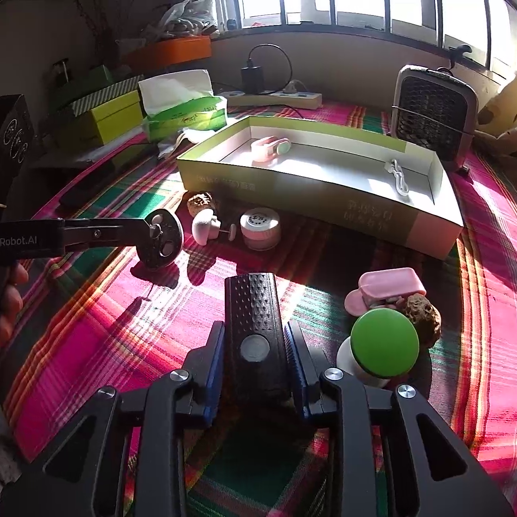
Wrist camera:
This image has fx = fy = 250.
Question: Which way, left or right in the image, would the small heater at (434, 113) be shoved if the white round cap at (259, 223) were pushed straight into it?
Answer: Right

Question: Suppose a depth sensor's output is colored so far things are bright and near things are dark. Which of the round button at (255, 347) or the power strip at (302, 99) shows up darker?
Answer: The round button

Question: To swap the places of the round button at (255, 347) and the small heater at (434, 113), which way in the image must the round button at (255, 347) move, left or right?
Answer: Right

Question: If both were moved onto an empty tray, which would take up less of its surface, the white round cap at (259, 223) or the round button at (255, 347)?
Answer: The round button

Question: Moving straight at a fixed speed, which of the white round cap at (259, 223) or the round button at (255, 347) would take the camera more seconds to touch?
Answer: The white round cap

Question: If a depth map placed the power strip at (302, 99) at the distance where the small heater at (434, 113) really is, would the mapped distance for the power strip at (302, 99) be too high or too low?
Answer: Too low

